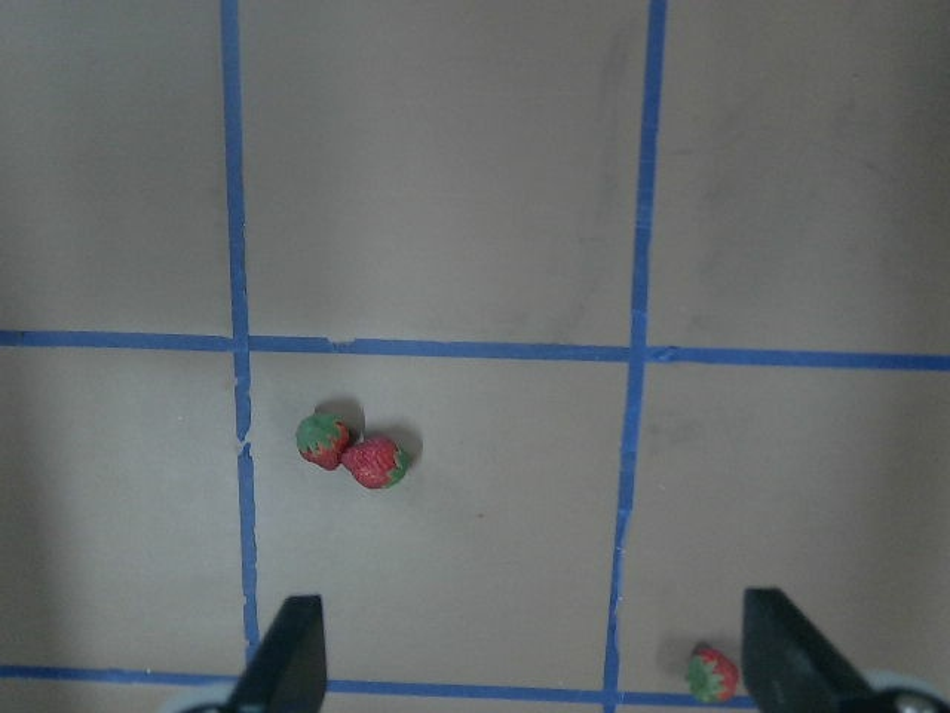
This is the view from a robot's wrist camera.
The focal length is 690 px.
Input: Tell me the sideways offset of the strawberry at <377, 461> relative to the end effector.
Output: left: 7.3 centimetres
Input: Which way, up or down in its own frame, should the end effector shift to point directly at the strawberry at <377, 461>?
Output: down
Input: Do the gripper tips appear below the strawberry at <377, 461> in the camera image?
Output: yes
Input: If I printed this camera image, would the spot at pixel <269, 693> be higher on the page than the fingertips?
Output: no
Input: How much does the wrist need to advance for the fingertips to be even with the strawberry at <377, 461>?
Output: approx. 24.4 centimetres
